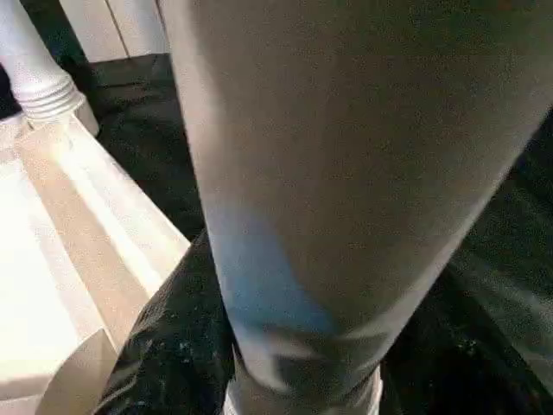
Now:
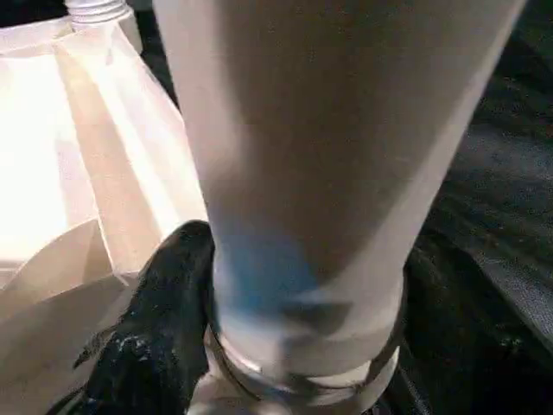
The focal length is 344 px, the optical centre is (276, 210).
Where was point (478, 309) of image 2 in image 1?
on the gripper
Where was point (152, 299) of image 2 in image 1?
on the gripper
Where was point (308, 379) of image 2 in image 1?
out of view
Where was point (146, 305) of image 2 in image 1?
on the gripper
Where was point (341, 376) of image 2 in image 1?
out of view
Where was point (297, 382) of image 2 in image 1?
out of view
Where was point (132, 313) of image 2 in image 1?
on the gripper
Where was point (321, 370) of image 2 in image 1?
out of view
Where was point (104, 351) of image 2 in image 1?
on the gripper
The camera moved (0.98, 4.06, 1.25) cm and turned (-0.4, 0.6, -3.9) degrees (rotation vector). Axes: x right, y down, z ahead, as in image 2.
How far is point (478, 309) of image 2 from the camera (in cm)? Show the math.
Match in image 1: it moves with the camera, so can't triangulate
Depth ≈ 6.6 cm
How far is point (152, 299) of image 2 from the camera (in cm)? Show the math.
Match in image 1: it moves with the camera, so can't triangulate
Depth ≈ 6.8 cm
